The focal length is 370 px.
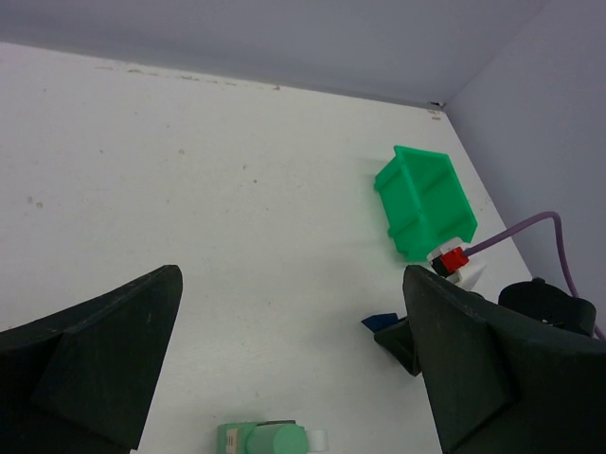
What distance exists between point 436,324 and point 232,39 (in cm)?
61.4

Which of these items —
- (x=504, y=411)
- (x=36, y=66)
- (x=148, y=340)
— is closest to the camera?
(x=504, y=411)

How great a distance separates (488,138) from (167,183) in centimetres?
70.6

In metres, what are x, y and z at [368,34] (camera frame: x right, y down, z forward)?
(0.109, -0.357, 0.669)

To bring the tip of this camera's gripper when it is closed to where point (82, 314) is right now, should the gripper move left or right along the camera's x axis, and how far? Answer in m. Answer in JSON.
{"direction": "left", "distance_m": 0.050}

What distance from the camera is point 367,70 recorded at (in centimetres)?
74.6

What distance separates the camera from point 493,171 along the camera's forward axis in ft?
2.70

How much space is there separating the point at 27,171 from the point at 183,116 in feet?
0.68

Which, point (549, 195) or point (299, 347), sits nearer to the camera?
point (299, 347)

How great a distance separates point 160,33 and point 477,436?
25.05 inches

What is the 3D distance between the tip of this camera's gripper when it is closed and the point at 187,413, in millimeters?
287

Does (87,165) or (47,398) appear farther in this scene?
(87,165)

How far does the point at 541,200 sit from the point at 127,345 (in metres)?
0.82

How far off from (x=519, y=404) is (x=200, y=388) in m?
0.37

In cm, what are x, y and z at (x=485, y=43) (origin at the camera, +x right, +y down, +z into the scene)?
(37.2, -39.5, 77.1)

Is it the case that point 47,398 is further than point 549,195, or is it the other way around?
point 549,195

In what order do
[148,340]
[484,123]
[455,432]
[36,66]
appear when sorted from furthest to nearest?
[484,123]
[36,66]
[148,340]
[455,432]

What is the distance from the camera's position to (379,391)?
1.524 feet

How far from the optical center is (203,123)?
1.779 ft

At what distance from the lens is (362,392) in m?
0.45

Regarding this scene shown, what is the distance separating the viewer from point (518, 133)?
77.2 centimetres

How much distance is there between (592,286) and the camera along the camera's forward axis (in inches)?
26.18

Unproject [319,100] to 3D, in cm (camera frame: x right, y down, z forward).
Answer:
(2.0, -24.3, 69.2)

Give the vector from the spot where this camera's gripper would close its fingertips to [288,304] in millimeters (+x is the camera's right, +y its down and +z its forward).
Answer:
(-18, 69, 319)

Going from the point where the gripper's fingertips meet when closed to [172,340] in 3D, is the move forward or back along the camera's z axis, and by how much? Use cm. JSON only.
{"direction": "forward", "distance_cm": 23.9}

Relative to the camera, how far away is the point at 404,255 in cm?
58.9

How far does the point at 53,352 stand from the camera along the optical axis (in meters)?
0.08
